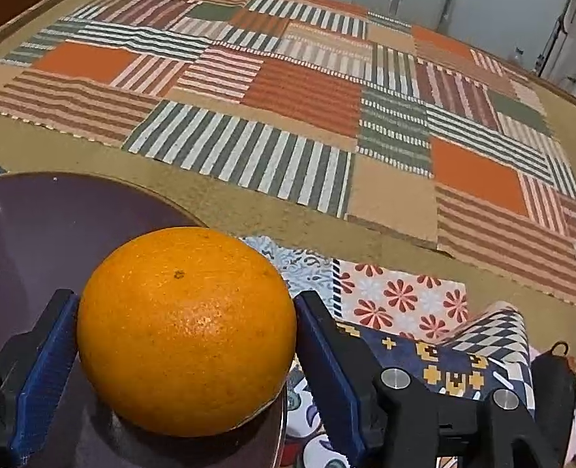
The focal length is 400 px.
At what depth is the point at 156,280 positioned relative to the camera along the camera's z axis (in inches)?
3.80

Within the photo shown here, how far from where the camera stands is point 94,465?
0.107m

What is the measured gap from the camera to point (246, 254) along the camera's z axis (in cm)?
11.1

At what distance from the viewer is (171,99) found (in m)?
0.556

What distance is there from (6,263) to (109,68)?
558 millimetres

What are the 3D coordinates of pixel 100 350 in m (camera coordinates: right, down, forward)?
(-0.045, 0.030, 0.091)

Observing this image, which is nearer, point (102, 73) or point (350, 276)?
point (350, 276)

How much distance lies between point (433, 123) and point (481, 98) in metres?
0.232

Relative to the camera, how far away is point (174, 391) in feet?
0.289

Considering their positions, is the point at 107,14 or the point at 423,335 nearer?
the point at 423,335

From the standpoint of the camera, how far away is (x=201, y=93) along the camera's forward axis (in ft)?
1.898

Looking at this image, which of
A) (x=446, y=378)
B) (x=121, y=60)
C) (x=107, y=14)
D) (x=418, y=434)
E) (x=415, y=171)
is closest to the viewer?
(x=418, y=434)

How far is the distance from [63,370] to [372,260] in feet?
1.271

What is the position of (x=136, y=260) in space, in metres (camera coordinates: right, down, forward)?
(-0.040, 0.007, 0.102)

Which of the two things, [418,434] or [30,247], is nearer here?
[418,434]

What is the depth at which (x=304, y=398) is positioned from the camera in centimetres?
15.0

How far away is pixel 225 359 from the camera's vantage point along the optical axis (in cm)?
9.1

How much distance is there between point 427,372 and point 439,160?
19.14 inches

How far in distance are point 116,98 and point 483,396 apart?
0.579 meters

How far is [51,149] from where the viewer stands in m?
0.447

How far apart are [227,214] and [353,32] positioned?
0.630 meters

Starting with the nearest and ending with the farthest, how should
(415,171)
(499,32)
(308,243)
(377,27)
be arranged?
1. (308,243)
2. (415,171)
3. (377,27)
4. (499,32)

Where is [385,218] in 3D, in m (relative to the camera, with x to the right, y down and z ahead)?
(0.121, -0.017, 0.487)
